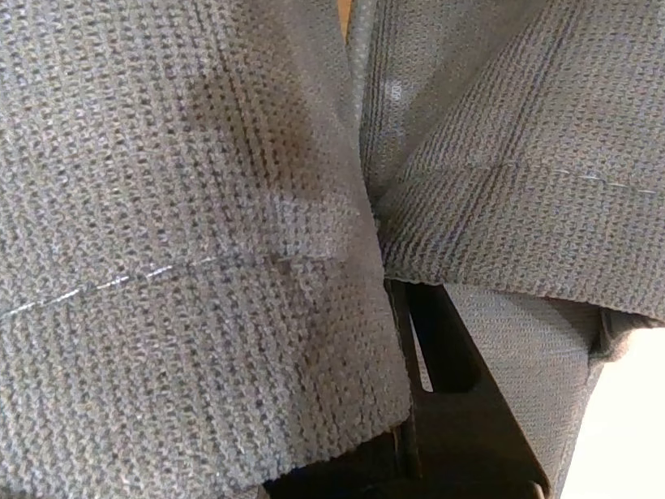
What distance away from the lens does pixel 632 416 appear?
0.227 m

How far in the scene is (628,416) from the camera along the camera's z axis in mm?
227

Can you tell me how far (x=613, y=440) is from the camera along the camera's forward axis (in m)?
0.230

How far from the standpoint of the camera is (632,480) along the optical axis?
0.236m

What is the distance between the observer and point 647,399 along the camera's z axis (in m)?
0.225
